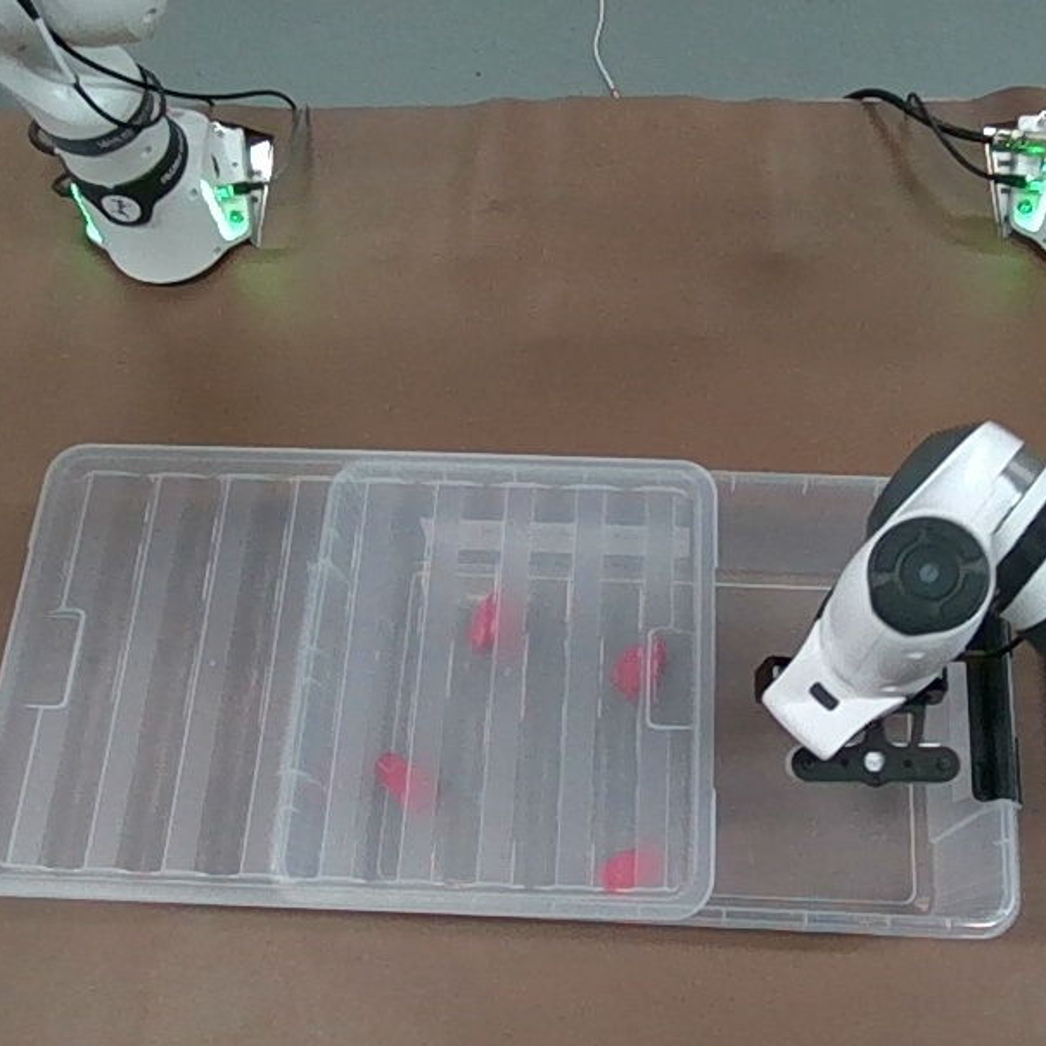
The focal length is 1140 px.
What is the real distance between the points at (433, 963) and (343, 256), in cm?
80.1
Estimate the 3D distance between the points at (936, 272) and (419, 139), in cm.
63.5
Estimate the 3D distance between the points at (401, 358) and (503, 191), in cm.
24.6
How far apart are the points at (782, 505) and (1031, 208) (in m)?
0.467
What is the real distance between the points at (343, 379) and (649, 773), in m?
0.621
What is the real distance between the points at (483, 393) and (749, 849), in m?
0.569
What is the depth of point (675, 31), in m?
2.529
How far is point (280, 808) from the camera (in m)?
0.901
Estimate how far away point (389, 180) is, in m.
1.352
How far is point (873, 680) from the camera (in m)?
0.739
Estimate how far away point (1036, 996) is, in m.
1.014
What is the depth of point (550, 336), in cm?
126.2
